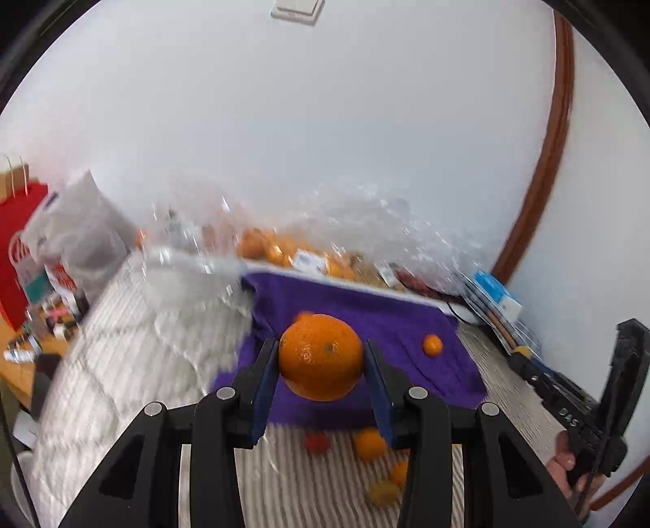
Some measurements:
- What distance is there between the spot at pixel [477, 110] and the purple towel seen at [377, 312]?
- About 55.0 centimeters, straight-line.
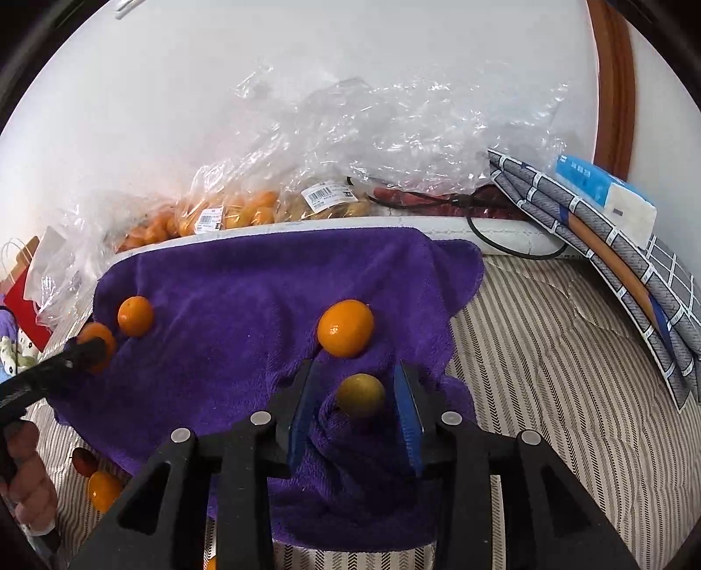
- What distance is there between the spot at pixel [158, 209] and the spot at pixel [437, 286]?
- About 42.9 centimeters, straight-line.
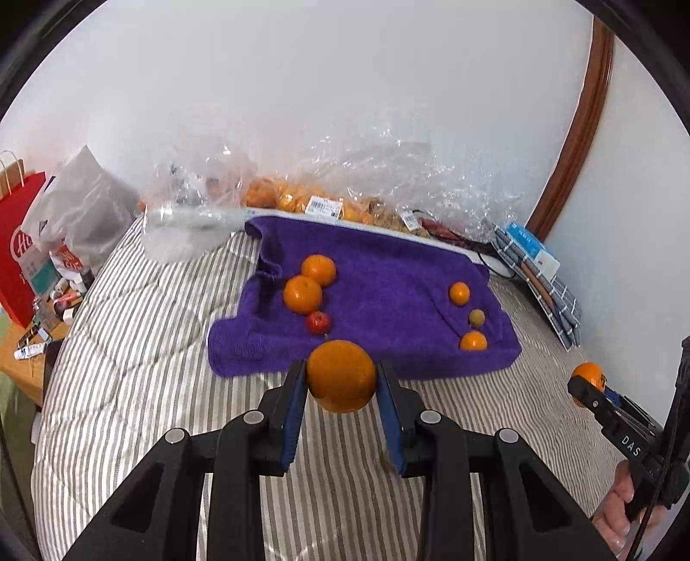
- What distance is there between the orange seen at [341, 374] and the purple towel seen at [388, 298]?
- About 24.0 centimeters, straight-line.
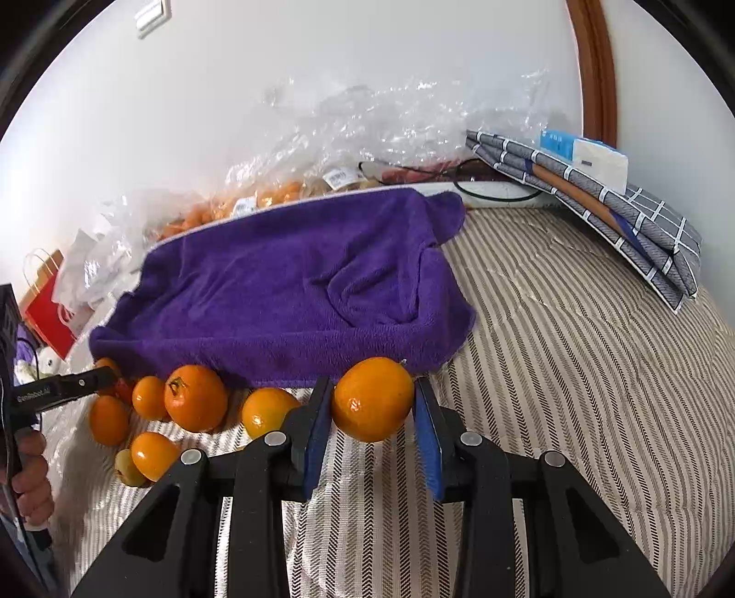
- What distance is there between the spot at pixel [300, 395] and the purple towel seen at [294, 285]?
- About 10.7 centimeters, straight-line.
